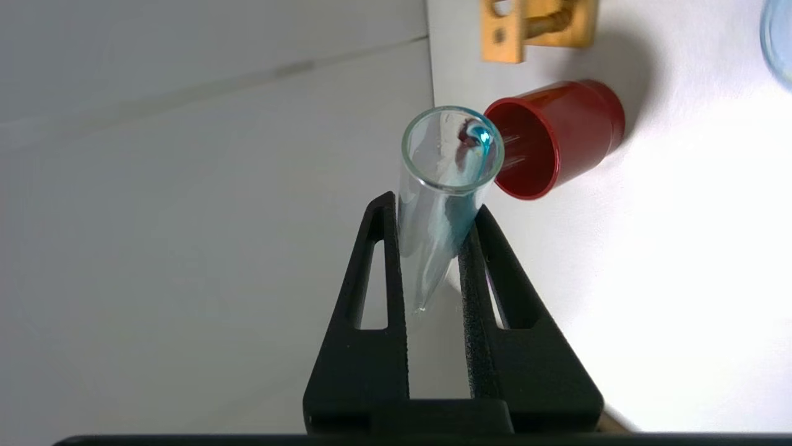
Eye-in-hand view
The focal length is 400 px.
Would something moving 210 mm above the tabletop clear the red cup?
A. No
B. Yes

B

